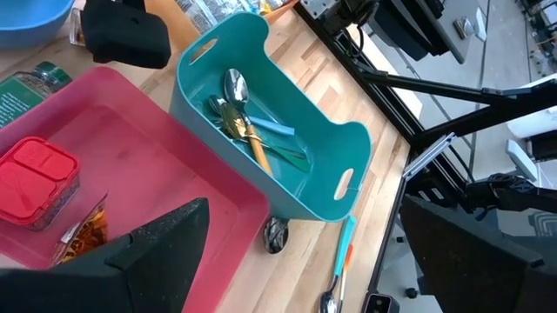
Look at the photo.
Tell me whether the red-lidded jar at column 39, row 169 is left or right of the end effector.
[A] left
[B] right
A
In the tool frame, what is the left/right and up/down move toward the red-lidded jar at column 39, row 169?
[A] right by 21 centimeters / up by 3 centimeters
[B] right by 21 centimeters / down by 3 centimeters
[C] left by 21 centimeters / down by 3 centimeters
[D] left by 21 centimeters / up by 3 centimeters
C
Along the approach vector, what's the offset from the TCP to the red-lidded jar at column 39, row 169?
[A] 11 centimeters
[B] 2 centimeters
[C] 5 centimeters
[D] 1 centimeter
A
